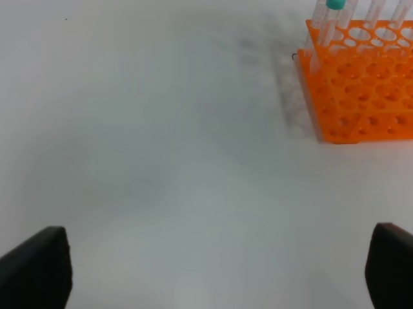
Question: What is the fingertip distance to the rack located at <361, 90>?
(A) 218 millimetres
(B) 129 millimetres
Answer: (A)

